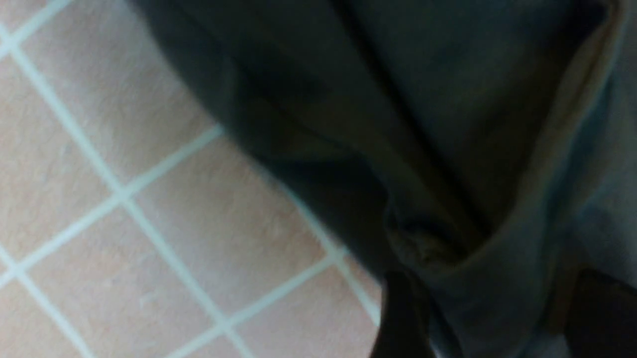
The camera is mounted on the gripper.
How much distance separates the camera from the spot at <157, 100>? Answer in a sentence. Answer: It's about 120 mm away.
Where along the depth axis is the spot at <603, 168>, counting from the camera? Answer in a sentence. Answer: It's 118 mm away.
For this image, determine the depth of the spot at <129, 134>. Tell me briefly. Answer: Around 121 mm.
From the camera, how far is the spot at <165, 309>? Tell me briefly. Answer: Roughly 132 mm.
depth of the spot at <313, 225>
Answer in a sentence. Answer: It's 129 mm away.
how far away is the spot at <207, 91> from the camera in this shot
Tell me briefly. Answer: Depth: 121 mm.
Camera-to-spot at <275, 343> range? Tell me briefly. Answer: 134 mm.
